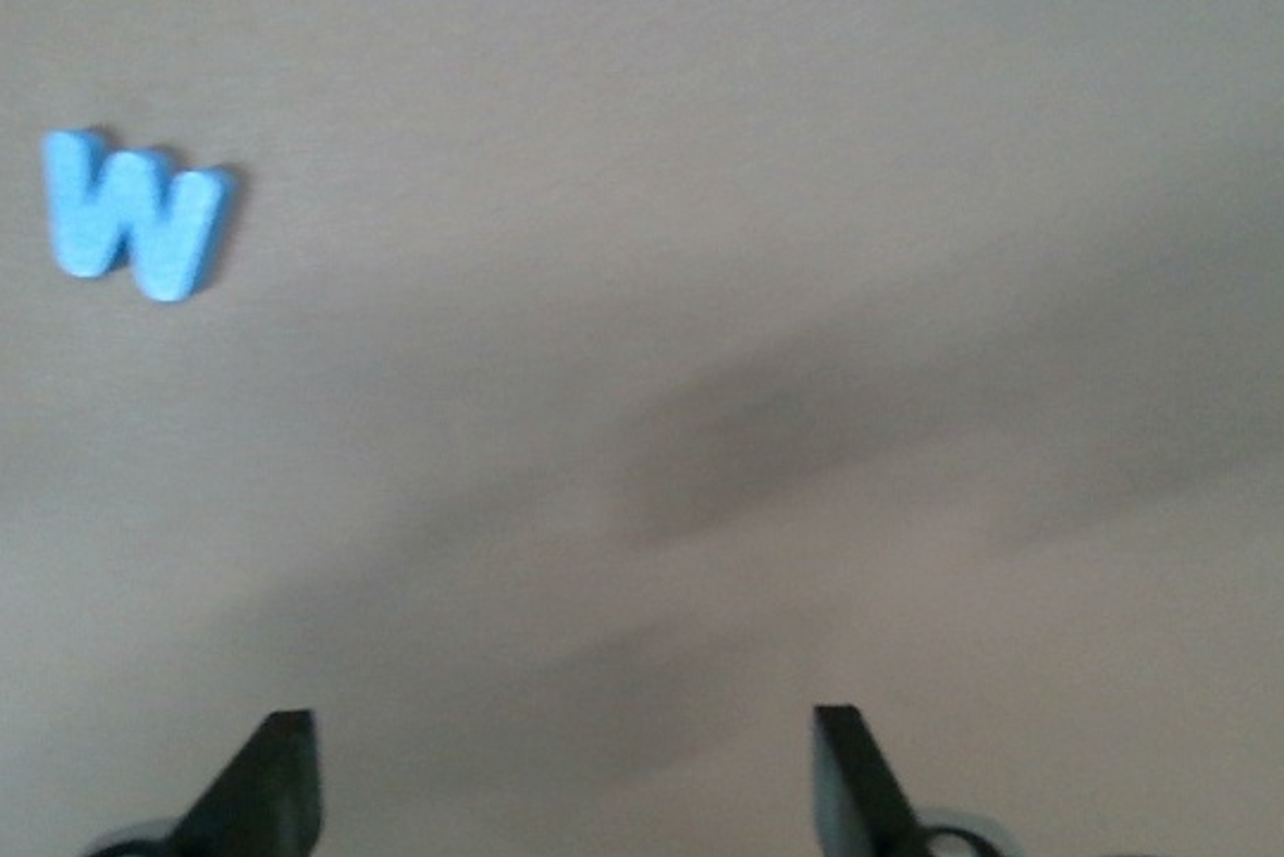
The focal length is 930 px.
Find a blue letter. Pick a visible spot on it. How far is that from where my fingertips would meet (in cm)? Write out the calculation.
Where the fingertips would meet: at (567, 727), depth ≈ 16.4 cm
Blue letter: at (122, 206), depth ≈ 19.9 cm
Ahead = object depth - fingertip depth = 19.9 - 16.4 = 3.5 cm
Right of the fingertips ≈ -9.9 cm
Down from the fingertips ≈ -10.0 cm
Total distance = sqrt(ahead^2 + right^2 + down^2) = sqrt(3.5^2 + (-9.9)^2 + (-10.0)^2) = 14.5 cm
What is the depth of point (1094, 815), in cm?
23.7
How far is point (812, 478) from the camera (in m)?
0.213
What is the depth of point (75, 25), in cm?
19.5
